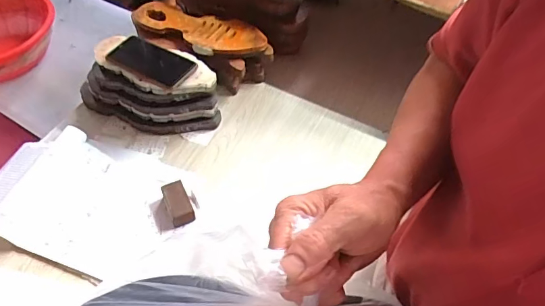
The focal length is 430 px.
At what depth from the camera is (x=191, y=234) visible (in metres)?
0.679

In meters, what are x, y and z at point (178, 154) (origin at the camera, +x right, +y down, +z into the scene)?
(-0.172, 0.003, 0.770)

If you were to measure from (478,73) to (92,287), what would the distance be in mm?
579

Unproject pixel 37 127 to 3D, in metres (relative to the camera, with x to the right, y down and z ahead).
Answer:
(-0.694, -0.077, 1.203)

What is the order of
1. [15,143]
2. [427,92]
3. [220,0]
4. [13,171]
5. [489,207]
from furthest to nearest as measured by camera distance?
[15,143], [220,0], [13,171], [427,92], [489,207]

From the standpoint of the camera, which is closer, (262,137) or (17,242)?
(17,242)

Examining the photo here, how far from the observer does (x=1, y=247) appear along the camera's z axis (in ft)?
2.123

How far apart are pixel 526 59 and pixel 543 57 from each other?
0.012 m

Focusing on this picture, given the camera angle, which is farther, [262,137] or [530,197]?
[262,137]

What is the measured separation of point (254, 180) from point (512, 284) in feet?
1.733

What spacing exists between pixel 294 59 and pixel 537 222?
712 mm

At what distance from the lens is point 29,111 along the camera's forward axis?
3.900ft

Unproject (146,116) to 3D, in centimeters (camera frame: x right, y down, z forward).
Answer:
(-23.4, -6.8, 77.4)

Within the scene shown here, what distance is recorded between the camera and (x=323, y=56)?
907 mm

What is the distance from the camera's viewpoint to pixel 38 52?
1295 millimetres

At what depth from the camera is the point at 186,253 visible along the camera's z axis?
66.7 centimetres

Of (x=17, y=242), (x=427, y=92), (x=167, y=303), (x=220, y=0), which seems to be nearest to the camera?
(x=167, y=303)

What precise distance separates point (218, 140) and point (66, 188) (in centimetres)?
28.1

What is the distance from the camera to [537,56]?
0.837 feet

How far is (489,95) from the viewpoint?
11.40 inches

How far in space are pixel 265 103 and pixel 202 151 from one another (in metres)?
0.161

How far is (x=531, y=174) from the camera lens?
24.1 cm
